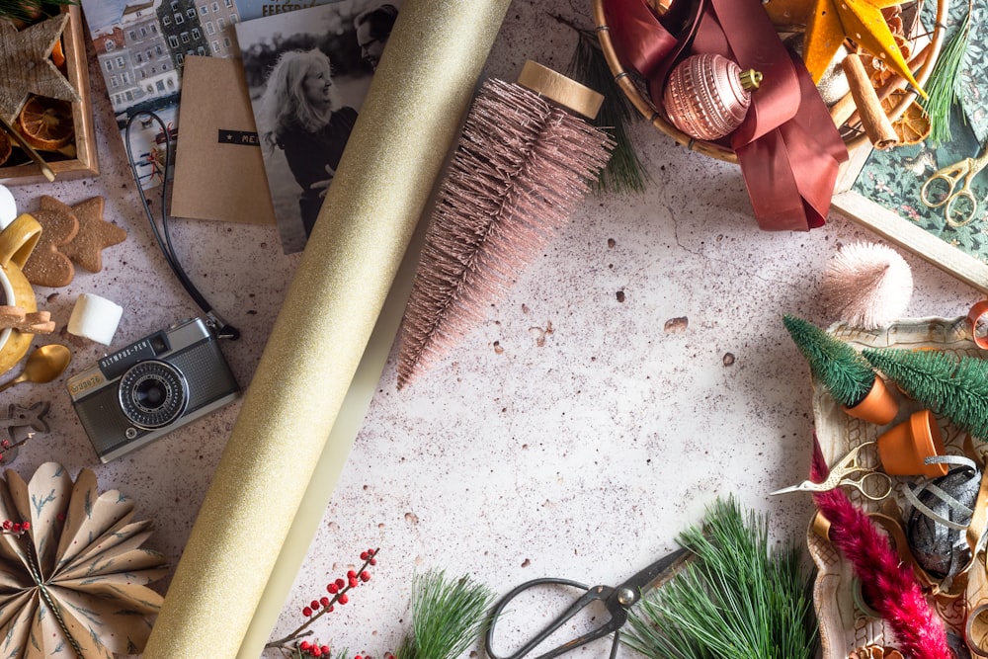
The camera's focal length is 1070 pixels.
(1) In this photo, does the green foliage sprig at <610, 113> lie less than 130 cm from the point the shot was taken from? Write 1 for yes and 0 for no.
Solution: 1
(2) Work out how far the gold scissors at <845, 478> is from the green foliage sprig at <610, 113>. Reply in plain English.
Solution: A string stretched from the gold scissors at <845, 478> to the green foliage sprig at <610, 113> would measure 31.2 cm.
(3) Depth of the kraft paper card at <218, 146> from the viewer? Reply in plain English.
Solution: Looking through the camera, the kraft paper card at <218, 146> is about 77.8 cm away.
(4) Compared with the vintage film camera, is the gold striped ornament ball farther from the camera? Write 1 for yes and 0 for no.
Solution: 0
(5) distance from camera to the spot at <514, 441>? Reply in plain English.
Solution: In this image, the depth of the spot at <514, 441> is roughly 78.9 cm.
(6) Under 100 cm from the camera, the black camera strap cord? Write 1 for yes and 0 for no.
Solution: 1
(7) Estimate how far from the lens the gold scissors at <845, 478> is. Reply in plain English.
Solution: The z-distance from the camera to the gold scissors at <845, 478> is 76.7 cm.
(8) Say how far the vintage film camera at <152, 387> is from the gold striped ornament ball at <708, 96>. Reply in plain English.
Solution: distance from the vintage film camera at <152, 387> to the gold striped ornament ball at <708, 96> is roughly 43.2 cm
